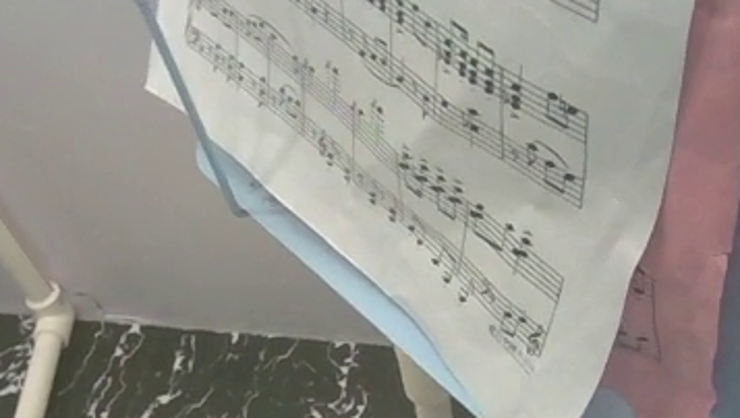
How far from the camera would you say the printed page at (413, 52) is? I need it in centimeters. Digits only. Answer: 19.9
is the spot at (444, 110) nearer to camera compared to the pink sheet at (703, 174)
Yes or no? Answer: no
Tell me how far into the scene the spot at (450, 199) sits, measured from the camera. I need it in centimeters. Digits only. Answer: 21.1
